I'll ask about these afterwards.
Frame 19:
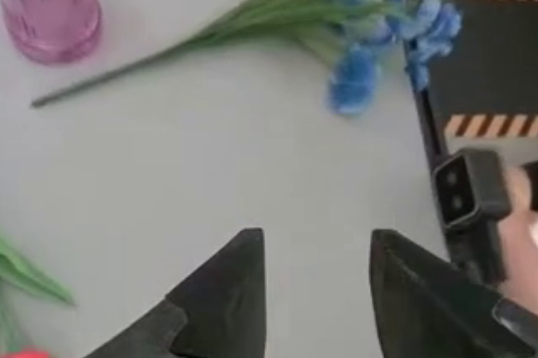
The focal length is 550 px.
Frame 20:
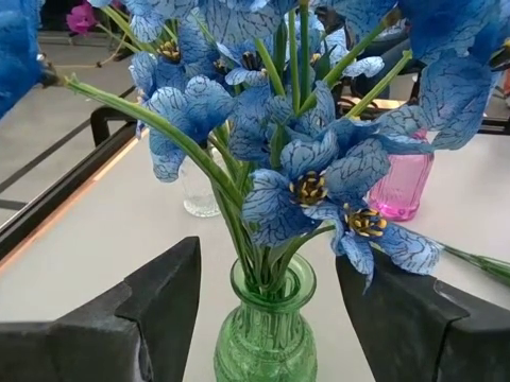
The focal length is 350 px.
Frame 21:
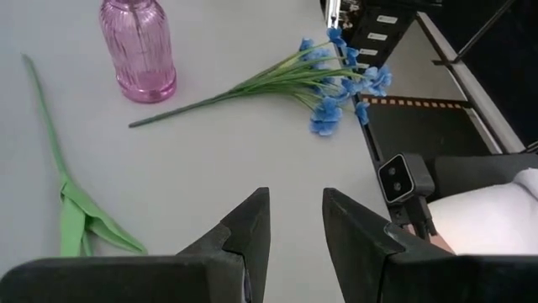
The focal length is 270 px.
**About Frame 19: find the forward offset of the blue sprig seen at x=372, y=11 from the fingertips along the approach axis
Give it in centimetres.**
31.2

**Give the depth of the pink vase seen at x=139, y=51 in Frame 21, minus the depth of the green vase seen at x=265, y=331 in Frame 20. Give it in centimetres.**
5.5

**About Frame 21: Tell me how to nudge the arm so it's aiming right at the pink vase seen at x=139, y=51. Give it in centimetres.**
left by 14.0, then up by 6.0

